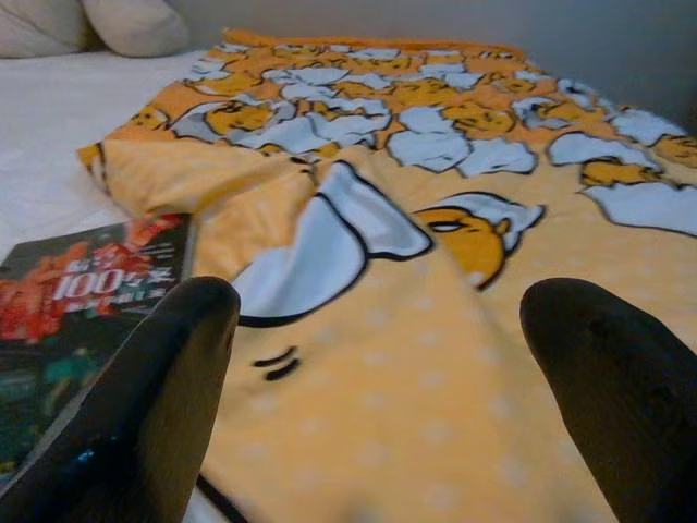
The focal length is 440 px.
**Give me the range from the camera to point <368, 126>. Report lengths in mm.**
~620 millimetres.

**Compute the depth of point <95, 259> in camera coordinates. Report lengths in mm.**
~327 millimetres.

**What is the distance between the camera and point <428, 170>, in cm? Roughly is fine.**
~50 centimetres.

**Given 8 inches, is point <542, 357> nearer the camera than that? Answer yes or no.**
Yes.

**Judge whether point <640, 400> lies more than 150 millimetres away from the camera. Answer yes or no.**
No.

